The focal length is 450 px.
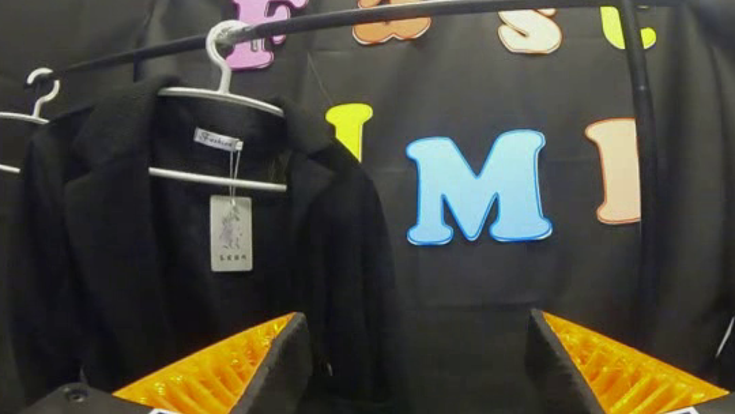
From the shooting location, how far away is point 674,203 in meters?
0.88

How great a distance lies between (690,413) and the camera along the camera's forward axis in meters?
0.07

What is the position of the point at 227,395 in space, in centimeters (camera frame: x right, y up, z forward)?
(-3.9, -6.0, 10.5)

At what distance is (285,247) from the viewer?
1.501 feet

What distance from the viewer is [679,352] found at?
2.751 feet

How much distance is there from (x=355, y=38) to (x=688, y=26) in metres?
0.99

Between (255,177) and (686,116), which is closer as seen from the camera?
(255,177)

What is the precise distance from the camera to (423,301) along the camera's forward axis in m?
0.97

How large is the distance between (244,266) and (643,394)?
423 mm

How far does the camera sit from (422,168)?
101.1 centimetres

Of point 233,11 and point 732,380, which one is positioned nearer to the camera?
point 732,380

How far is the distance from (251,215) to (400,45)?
803 mm

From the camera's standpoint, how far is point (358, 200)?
0.45 m

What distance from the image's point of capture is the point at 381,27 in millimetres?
1080

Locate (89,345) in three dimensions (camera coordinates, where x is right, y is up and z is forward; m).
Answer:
(-0.249, -0.151, 0.311)

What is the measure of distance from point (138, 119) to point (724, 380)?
4.470ft

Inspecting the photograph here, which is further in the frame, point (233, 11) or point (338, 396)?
point (233, 11)

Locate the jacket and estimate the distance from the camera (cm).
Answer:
(143, 275), 36.6 cm
